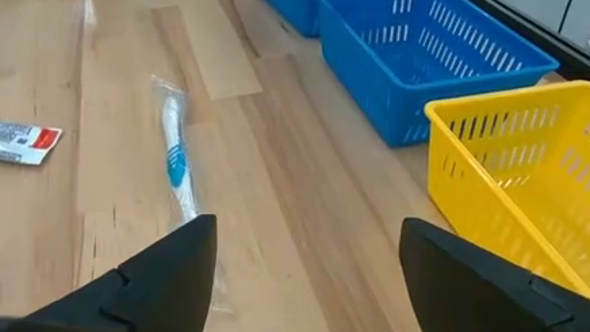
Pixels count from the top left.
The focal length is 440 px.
Looking at point (397, 312) and point (532, 229), the one further back is point (397, 312).
From the viewpoint of this photo, point (567, 281) is 17cm away.
In this image, the depth of point (153, 113) is roughly 31cm.
Relative to the camera, point (294, 201) sits at a depth of 26cm.
Relative to the camera, point (420, 259) sits at a depth of 10cm.
